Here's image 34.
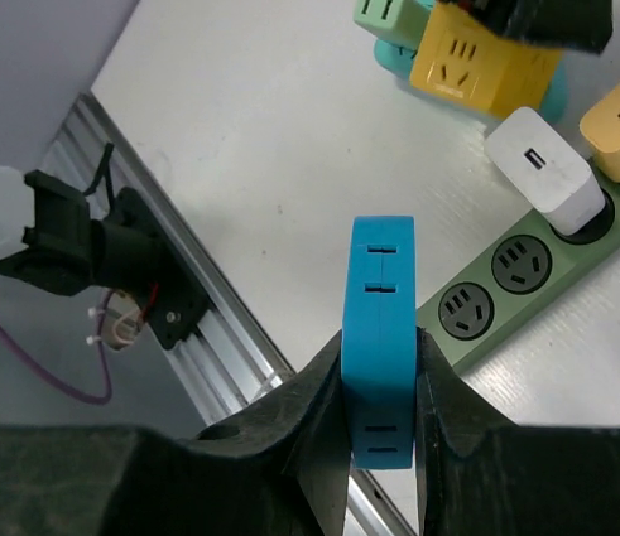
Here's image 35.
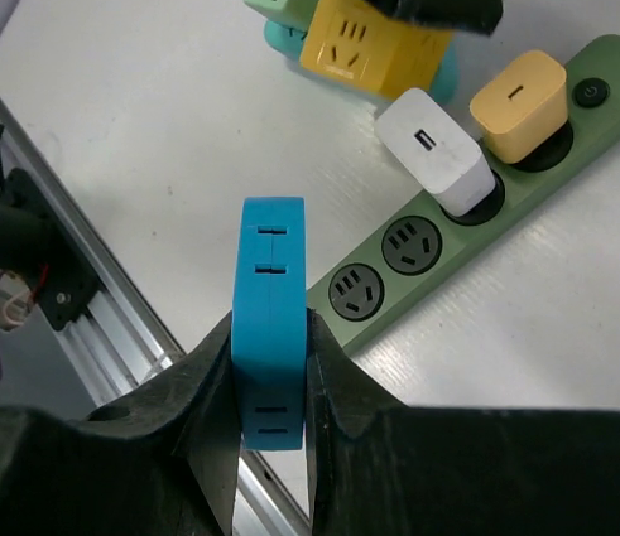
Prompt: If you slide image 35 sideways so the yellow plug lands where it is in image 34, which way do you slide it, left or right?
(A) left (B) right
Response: (B)

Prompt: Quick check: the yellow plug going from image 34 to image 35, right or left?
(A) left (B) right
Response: (A)

